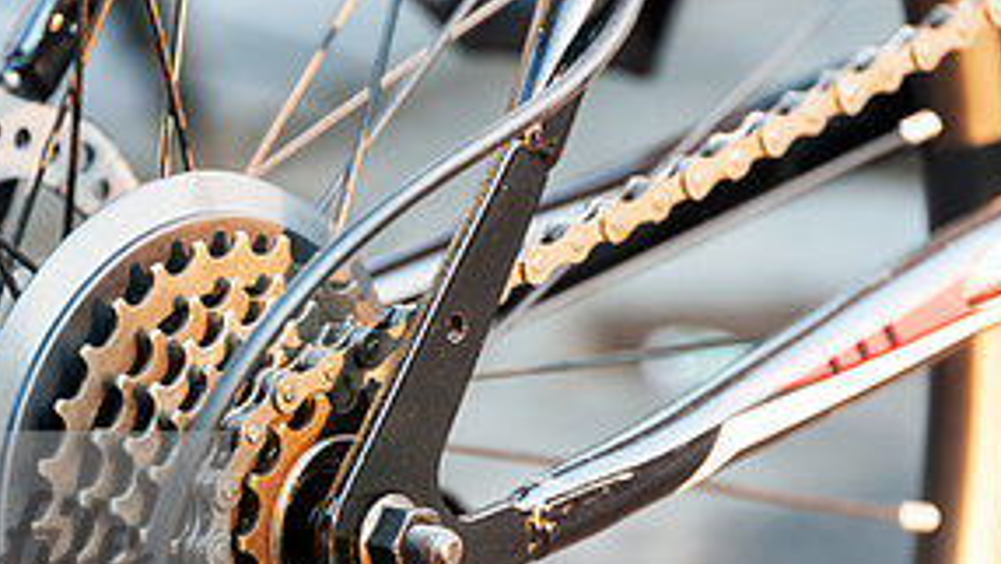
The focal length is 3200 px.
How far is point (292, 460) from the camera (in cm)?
60.7
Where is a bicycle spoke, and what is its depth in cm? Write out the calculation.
Position in the image: (785, 499)
Endpoints: (446, 450), (939, 520)
Size in pixels = sqrt((939 - 446)^2 + (520 - 450)^2) = 498 px
True size: about 12.0 cm
Distance = focal length * true size / size in pixels = 3200 * 12.0 / 498 = 77.1 cm
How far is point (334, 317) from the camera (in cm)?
63.7
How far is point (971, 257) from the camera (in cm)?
67.5
